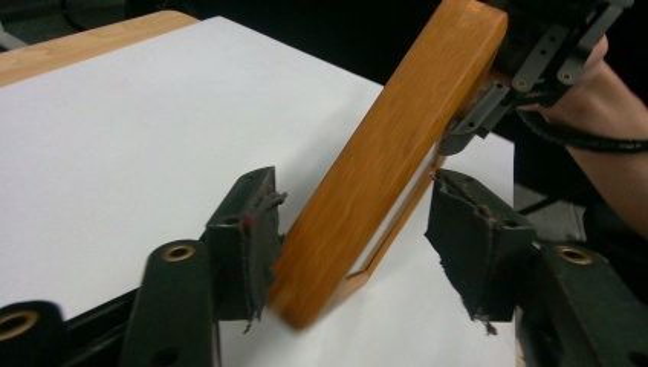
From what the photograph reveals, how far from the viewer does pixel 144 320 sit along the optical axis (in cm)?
5.1

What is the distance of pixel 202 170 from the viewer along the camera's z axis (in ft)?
0.98

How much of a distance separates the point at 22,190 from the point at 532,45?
35.2 centimetres

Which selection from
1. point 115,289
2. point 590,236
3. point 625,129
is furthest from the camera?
point 590,236

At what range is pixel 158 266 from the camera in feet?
0.20

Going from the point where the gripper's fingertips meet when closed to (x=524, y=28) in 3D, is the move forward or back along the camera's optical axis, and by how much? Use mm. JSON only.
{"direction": "forward", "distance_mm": 72}

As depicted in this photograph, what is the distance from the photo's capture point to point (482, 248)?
76 millimetres

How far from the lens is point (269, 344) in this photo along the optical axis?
0.21m

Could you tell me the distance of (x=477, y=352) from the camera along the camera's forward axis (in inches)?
9.32

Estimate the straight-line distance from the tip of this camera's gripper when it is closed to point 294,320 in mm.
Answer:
52

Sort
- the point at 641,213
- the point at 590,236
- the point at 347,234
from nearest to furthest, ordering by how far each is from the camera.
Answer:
1. the point at 347,234
2. the point at 641,213
3. the point at 590,236

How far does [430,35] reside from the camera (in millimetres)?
127

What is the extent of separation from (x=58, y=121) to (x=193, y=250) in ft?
1.06

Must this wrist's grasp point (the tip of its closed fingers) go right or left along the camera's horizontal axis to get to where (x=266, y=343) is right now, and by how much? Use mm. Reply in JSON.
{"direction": "left", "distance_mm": 46}

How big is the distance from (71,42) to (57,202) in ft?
0.97

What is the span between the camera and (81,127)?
29.8 cm

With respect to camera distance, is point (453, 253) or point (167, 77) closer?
point (453, 253)

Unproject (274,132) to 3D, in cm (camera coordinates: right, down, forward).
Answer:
(-5.4, -5.6, 36.2)

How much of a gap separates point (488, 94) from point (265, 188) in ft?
0.43

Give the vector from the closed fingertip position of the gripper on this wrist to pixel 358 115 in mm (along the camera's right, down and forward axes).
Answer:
(34, -90, 318)

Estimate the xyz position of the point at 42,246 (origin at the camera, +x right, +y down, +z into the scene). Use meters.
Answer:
(-0.186, 0.042, 0.217)

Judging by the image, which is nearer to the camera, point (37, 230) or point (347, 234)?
point (347, 234)

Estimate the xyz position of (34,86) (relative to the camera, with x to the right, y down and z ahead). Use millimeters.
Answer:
(-284, -95, 322)

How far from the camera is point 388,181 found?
0.10 m

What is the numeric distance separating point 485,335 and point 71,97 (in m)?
0.43

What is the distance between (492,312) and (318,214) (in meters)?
0.06
